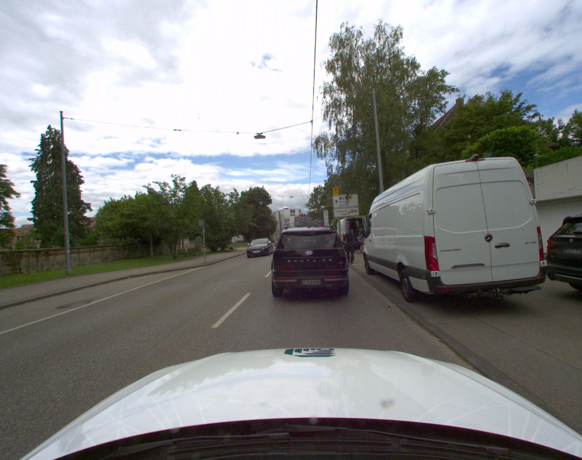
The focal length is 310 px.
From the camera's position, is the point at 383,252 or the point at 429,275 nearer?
the point at 429,275

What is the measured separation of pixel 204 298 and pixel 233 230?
1184 inches

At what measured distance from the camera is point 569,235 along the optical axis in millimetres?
5203

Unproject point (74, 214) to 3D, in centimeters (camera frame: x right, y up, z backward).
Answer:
(-3291, 230, -4836)

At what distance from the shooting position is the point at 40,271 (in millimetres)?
18264

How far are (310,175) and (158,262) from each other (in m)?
13.2

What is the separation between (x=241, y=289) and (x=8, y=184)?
5376cm

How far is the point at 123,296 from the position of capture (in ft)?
31.8

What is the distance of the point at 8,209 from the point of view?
43.4 m

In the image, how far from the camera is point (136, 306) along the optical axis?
7525 millimetres

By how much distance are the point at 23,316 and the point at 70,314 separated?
1358 millimetres

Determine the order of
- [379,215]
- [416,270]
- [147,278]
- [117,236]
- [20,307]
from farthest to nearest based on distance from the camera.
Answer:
[117,236] → [147,278] → [20,307] → [379,215] → [416,270]

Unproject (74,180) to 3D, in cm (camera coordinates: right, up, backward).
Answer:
(-3421, 778, -5034)

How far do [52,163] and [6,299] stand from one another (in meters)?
46.6

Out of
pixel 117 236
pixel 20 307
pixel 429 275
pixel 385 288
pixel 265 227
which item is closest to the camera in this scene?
pixel 429 275

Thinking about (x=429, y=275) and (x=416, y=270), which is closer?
(x=429, y=275)

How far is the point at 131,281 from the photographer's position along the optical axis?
1375 cm

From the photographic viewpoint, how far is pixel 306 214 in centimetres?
6948

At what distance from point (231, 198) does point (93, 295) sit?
1064 inches

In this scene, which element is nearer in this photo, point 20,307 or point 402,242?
point 402,242

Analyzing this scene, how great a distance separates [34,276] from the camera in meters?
16.2

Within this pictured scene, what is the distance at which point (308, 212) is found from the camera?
66042mm

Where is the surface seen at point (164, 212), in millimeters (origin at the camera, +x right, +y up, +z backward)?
(-9081, 1228, -22507)
